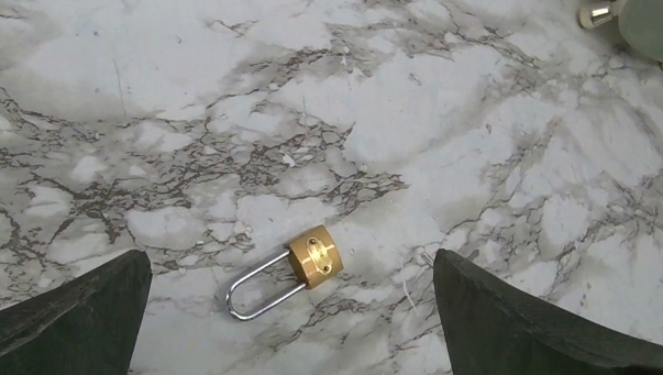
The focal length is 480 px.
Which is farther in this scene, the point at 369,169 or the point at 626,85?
the point at 626,85

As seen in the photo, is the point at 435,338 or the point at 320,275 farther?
the point at 435,338

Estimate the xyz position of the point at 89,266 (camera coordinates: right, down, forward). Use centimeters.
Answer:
(-11.6, 3.8, 22.3)

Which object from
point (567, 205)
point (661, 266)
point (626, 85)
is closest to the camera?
point (567, 205)

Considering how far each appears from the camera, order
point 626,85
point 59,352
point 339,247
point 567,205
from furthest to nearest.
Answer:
1. point 626,85
2. point 567,205
3. point 339,247
4. point 59,352

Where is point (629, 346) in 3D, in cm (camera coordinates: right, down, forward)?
(4.8, 2.6, 7.8)

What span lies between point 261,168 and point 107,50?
0.104 metres

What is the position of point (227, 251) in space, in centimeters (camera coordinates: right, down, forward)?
(-5.8, 3.5, 26.0)

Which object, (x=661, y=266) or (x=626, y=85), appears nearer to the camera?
(x=661, y=266)

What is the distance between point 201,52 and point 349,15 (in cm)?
11.6

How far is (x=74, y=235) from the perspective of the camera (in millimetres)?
222

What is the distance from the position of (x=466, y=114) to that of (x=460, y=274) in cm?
27.9

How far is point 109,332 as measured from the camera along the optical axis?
0.115 metres

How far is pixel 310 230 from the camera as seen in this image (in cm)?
28.1

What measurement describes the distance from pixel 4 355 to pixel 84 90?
0.195 meters

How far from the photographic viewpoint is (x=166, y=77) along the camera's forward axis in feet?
0.860

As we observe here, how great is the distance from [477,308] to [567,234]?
34.9cm

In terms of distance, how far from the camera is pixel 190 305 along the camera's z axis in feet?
0.799

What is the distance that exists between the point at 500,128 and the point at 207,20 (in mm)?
248

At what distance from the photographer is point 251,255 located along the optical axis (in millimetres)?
266

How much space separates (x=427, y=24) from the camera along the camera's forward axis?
37.9 centimetres

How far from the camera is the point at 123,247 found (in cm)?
23.3

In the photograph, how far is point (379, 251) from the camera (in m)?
0.311
